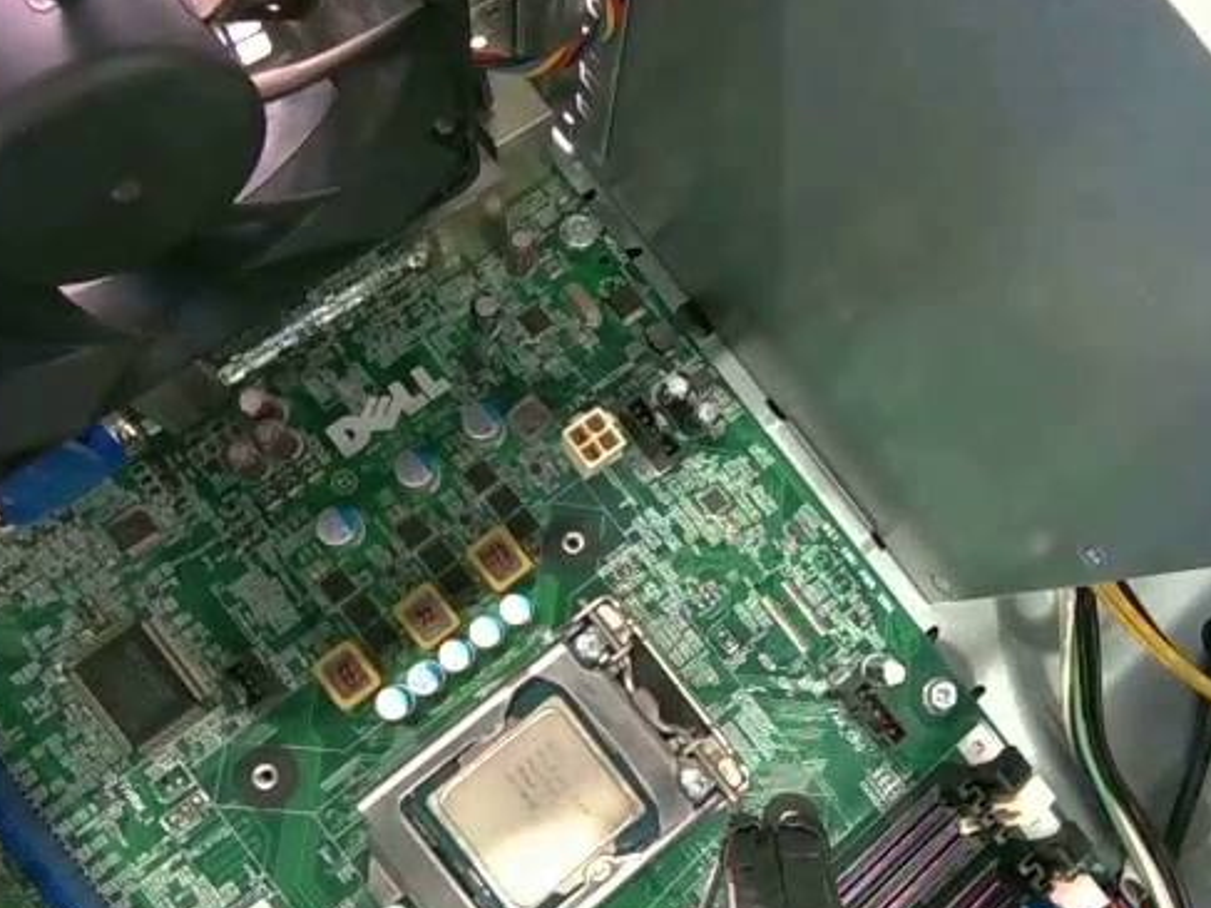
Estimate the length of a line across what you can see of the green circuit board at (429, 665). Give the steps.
Actual span ≈ 15.9 cm
Endpoints: (95, 885), (769, 442)
Span in pixels = √((769 - 95)² + (885 - 442)²) = 807 px
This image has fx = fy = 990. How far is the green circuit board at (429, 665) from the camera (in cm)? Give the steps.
Distance = focal length × actual span / span in pixels = 990 × 15.9 / 807 = 19.5 cm
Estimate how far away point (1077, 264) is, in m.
0.122
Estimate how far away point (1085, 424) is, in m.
0.141
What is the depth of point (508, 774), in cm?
19.4
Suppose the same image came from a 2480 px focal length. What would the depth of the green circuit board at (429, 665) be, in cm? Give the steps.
Distance = focal length × actual span / span in pixels = 2480 × 15.9 / 807 = 48.9 cm
